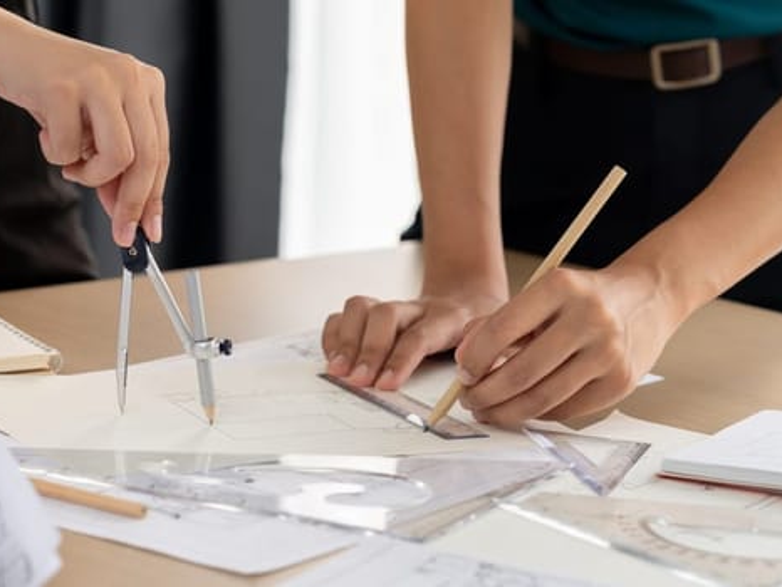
From this photo, how wide is the drawing compass?

0.05 m.

What is the length of the clear plastic triangle ruler near (307, 483) at its widest or tallest, whichever is longer?

0.28 m.

How far off is the drawing compass from whoever took this picture?

1.55 m.

Which one is closer up, the clear plastic triangle ruler near (307, 483) or the black trousers near (677, 171)?

The clear plastic triangle ruler.

